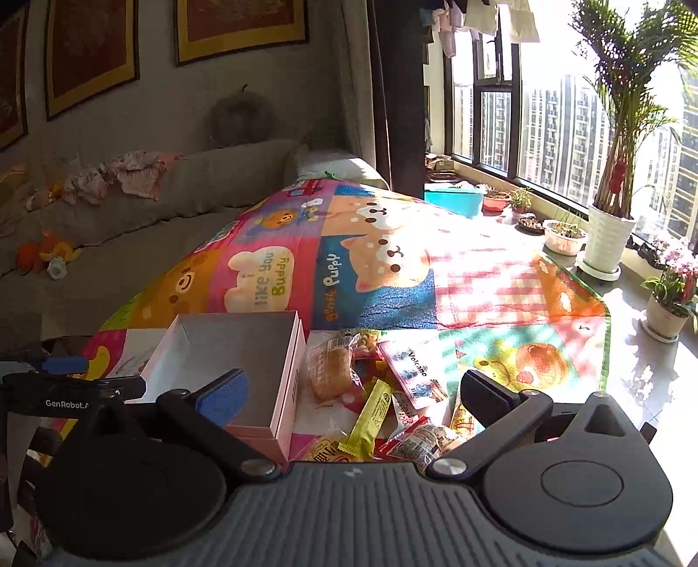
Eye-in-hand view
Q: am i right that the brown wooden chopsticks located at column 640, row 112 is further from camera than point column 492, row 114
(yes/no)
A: Not in this picture
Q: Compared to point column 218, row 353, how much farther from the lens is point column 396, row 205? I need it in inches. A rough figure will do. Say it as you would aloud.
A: Ten inches
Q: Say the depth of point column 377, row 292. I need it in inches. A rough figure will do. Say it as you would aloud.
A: Twenty-one inches
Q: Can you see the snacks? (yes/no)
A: Yes
